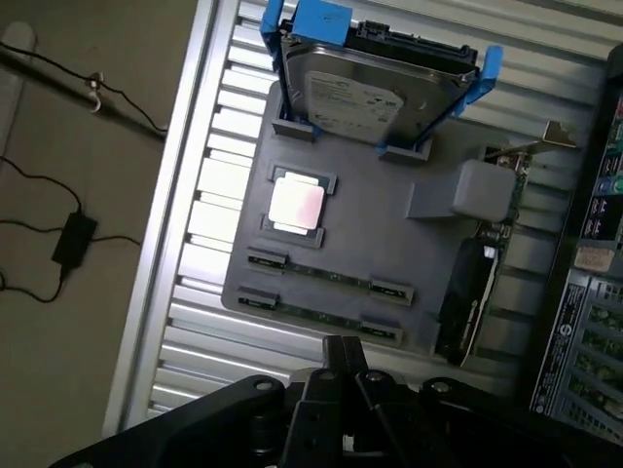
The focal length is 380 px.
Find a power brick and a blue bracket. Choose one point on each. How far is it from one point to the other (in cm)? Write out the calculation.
Power brick: pixel (74, 239), depth ≈ 118.5 cm
Blue bracket: pixel (321, 19), depth ≈ 18.2 cm
Offset in the image plane ≈ 75.0 cm
Depth offset = 118.5 − 18.2 = 100.3 cm
Straight-line distance = √(offset in the image plane² + depth offset²) = √(75.0² + 100.3²) = 125.2 cm
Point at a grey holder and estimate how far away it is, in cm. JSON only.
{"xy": [380, 245], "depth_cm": 33.9}
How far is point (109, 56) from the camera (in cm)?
118.1
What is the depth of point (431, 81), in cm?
19.3
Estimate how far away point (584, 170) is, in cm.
32.4
